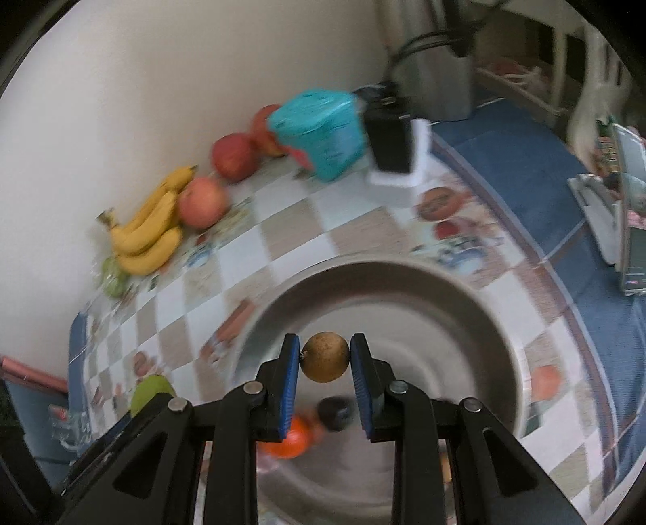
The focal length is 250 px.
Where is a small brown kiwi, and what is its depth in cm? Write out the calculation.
Location: (326, 352)
Edge pixels: (305, 344), (344, 371)
Apparent span = √((344 - 305)² + (371 - 344)²) = 47 px
Physical span ≈ 2.4 cm
Distance = focal length × physical span / apparent span = 250 × 2.4 / 47 = 12.8 cm
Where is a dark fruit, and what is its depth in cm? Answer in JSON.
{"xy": [335, 410], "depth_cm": 16.3}
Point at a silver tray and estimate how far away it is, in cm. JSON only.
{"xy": [420, 320], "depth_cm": 18.5}
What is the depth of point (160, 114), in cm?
27.3
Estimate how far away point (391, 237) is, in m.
0.225
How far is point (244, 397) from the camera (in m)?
0.071
